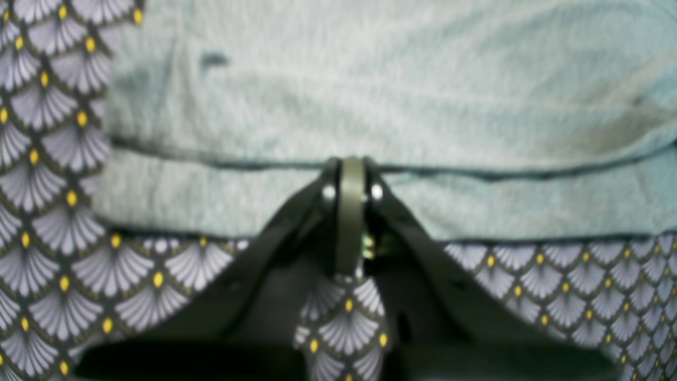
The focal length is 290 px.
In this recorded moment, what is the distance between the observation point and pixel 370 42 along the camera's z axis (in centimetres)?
17.8

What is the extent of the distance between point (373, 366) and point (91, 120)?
19.3 cm

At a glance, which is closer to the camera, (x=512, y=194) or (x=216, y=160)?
(x=216, y=160)

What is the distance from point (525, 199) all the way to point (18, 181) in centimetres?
28.2

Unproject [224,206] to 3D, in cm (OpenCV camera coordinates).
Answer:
(-6.2, 0.7, 14.9)

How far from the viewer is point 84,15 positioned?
14.4 cm

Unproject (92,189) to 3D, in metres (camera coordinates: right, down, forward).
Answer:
(-0.122, -0.002, 0.137)

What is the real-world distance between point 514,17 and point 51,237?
31.0cm

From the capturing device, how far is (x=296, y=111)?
16.1 cm

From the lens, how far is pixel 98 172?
0.454 ft

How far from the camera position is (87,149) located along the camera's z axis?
138mm

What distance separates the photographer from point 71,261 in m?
0.13

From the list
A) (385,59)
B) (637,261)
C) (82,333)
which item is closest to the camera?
(82,333)

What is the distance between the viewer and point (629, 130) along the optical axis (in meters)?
0.21

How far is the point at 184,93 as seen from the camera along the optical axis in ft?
0.49

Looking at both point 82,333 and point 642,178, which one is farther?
point 642,178

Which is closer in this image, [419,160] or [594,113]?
[419,160]

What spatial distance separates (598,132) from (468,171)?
0.375ft

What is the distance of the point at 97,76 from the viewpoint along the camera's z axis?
142 millimetres

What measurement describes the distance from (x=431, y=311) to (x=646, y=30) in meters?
0.34

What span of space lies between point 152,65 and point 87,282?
11.1cm

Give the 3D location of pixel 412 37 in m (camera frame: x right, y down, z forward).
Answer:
(0.044, -0.101, 0.186)

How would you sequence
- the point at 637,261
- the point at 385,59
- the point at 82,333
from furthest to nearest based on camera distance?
the point at 637,261 → the point at 385,59 → the point at 82,333
